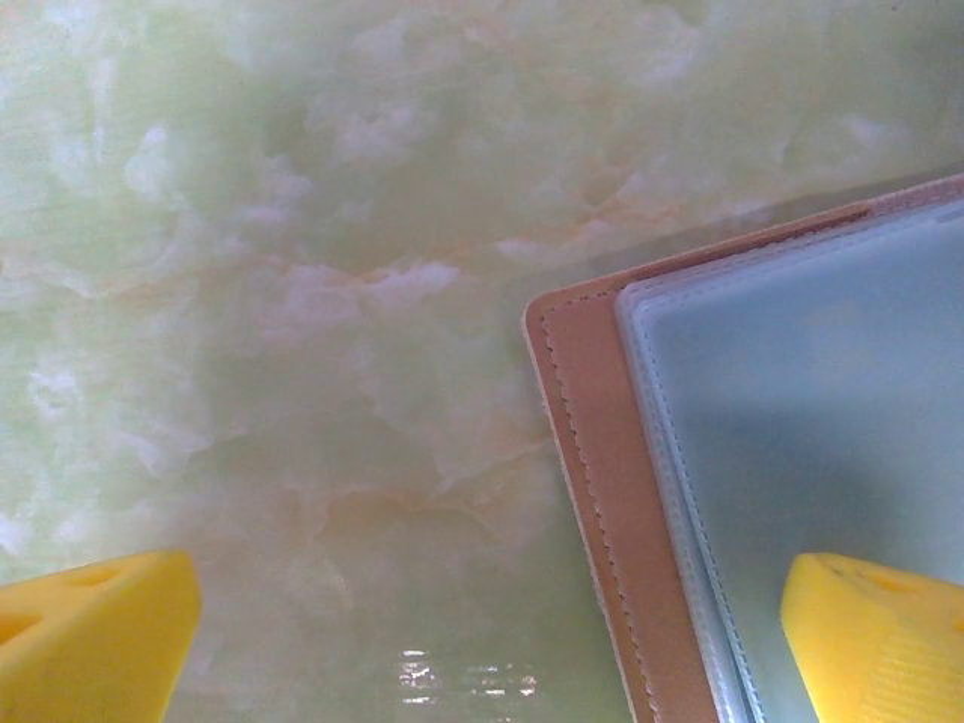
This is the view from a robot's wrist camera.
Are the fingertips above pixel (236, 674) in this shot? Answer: Yes.
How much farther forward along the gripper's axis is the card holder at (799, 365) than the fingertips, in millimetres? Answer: 15 millimetres.
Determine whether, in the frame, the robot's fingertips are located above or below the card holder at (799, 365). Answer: Below.
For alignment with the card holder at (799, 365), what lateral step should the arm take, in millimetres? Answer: Right: 50 millimetres.
